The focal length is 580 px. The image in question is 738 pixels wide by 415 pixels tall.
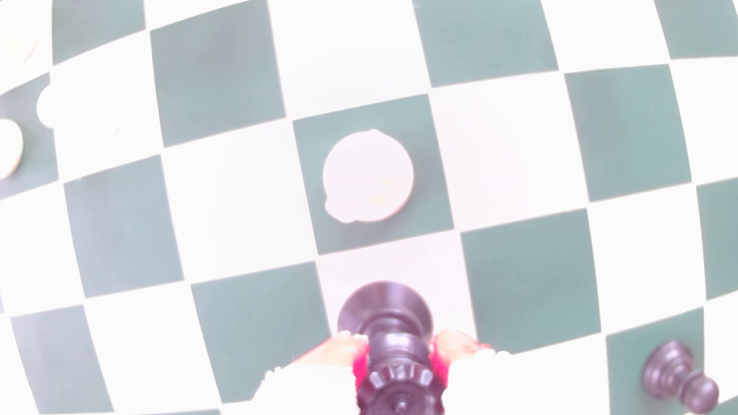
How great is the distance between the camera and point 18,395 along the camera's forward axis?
0.511 ft

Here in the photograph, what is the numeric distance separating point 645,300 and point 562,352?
1.17 inches

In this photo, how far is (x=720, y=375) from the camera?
149 millimetres

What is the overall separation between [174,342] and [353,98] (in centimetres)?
8.5

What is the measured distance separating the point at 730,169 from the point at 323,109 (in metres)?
0.13

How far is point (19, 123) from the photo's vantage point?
5.97 inches

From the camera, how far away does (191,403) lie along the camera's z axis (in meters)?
0.15

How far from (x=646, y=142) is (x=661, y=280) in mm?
41

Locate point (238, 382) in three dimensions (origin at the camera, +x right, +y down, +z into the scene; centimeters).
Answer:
(-3.7, 4.9, 15.3)

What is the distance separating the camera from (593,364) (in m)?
0.15

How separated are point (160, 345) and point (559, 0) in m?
0.15

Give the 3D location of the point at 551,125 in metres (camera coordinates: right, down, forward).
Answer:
(0.049, -0.022, 0.148)

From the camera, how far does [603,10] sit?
0.15m

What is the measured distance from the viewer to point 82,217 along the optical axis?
152mm

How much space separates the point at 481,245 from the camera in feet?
0.49

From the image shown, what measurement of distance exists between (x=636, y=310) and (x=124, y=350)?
0.498ft

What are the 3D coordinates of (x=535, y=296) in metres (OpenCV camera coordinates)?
(0.045, 0.024, 0.150)

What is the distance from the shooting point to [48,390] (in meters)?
0.15
